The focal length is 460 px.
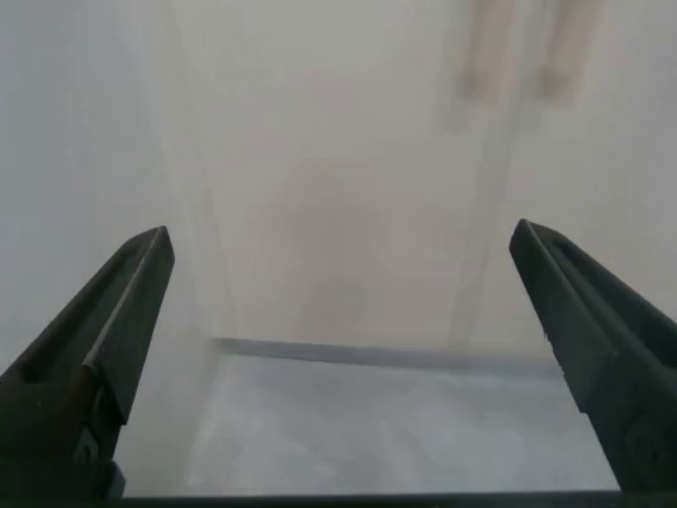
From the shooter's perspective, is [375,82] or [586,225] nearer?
[375,82]

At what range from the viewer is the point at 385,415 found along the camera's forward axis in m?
0.818

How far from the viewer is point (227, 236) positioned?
2.175ft

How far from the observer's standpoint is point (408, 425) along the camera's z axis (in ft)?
2.642

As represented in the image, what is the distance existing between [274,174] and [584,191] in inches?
15.42

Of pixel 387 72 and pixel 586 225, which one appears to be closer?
pixel 387 72

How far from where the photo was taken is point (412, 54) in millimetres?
504

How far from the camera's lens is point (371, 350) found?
0.794m

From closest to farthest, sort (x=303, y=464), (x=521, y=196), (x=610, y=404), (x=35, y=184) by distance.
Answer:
(x=610, y=404), (x=35, y=184), (x=521, y=196), (x=303, y=464)

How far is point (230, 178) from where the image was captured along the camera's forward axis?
609 millimetres

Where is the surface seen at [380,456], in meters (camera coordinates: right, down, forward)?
(0.068, 0.337, 0.765)

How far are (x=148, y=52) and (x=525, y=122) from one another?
1.422 feet

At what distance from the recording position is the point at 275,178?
60.4cm

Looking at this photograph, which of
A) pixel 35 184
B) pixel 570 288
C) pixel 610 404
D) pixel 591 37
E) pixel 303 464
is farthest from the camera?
pixel 303 464

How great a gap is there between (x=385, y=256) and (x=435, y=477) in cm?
37.3

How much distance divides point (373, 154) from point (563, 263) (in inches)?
18.35

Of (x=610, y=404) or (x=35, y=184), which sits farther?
(x=35, y=184)

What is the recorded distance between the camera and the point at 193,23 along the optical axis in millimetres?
498

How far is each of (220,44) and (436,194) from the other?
1.038 ft

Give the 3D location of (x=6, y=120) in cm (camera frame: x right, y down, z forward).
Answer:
(-25.1, -10.1, 33.1)

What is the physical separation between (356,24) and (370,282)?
0.357 metres

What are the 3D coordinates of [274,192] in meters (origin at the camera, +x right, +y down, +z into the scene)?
(-0.088, -0.083, 0.616)

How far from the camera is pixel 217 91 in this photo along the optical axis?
540 mm
